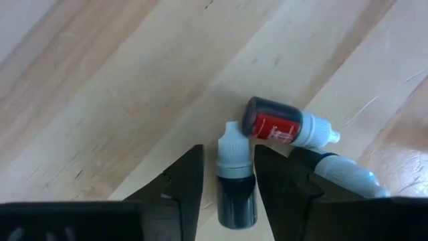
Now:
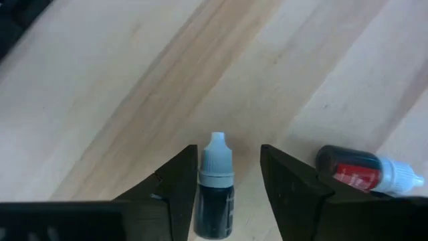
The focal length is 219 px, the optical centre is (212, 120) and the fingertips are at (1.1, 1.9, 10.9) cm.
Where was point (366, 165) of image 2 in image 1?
[286, 117]
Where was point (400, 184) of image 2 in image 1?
[317, 138]
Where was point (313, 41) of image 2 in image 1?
out of view
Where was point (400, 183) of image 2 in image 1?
[318, 137]
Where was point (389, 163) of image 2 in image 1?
[310, 117]
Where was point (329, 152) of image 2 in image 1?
[253, 103]
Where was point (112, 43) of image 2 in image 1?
out of view
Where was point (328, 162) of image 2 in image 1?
[251, 113]
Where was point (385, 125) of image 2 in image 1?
[314, 82]
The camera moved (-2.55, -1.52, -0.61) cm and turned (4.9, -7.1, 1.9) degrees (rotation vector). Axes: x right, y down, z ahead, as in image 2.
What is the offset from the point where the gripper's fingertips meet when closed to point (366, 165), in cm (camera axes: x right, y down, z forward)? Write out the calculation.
Same point in image 1: (286, 117)
Lens distortion: small
Without the rotation = (286, 117) rotated by (-4.9, 7.1, -1.9) degrees = (318, 133)
Disparity in x = 318 − 366 = -48 px
Pixels from centre = 318 − 212 = 106 px
Depth = (focal length × move right − pixels from centre × move ahead) ÷ disparity = (219 × (-2.55) − 106 × (-0.61)) ÷ (-48) = (-558.45 − (-64.66)) ÷ (-48) = -493.79 ÷ (-48) = 10.3 cm
Right of the camera = (x − centre x) × depth ÷ focal length = (366 − 212) × 10.3 ÷ 219 = 7.2 cm
Down from the camera = (y − centre y) × depth ÷ focal length = (165 − 120) × 10.3 ÷ 219 = 2.1 cm
Offset = (right, down, depth) − fingertips = (7.2, 2.1, 10.3) − (1.1, 1.9, 10.9) = (6.1, 0.2, -0.6) cm
If I closed now, would that point be between the fingertips? no
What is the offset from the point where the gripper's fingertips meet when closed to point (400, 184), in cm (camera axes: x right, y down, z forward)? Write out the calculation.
Same point in image 1: (317, 138)
Lens distortion: small
Without the rotation = (317, 138) rotated by (-4.9, 7.1, -1.9) degrees = (355, 155)
Disparity in x = 355 − 400 = -45 px
Pixels from centre = 355 − 212 = 143 px
Depth = (focal length × move right − pixels from centre × move ahead) ÷ disparity = (219 × (-2.55) − 143 × (-0.61)) ÷ (-45) = (-558.45 − (-87.23)) ÷ (-45) = -471.22 ÷ (-45) = 10.5 cm
Right of the camera ≈ 9.2 cm
Down from the camera ≈ 3.1 cm
Offset = (right, down, depth) − fingertips = (9.2, 3.1, 10.5) − (1.1, 1.9, 10.9) = (8.1, 1.2, -0.4) cm
If I closed now, would that point be between the fingertips? no
